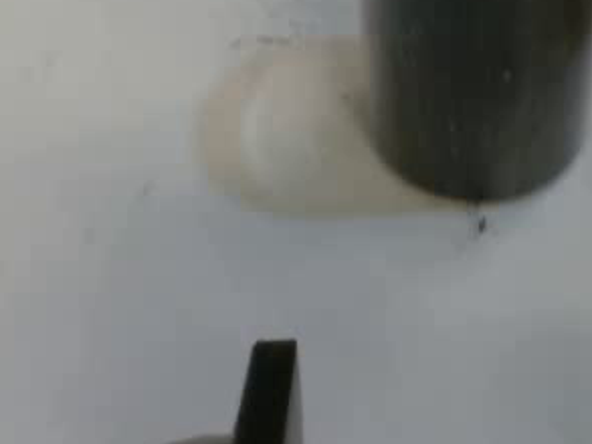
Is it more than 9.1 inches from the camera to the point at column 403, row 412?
Yes

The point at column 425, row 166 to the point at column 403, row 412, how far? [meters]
0.070 meters

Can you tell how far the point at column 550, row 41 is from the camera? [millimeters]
293 millimeters

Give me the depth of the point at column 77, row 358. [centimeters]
32.8 centimeters

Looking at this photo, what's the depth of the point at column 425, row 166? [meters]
0.336 meters

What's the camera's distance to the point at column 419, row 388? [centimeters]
31.1 centimeters

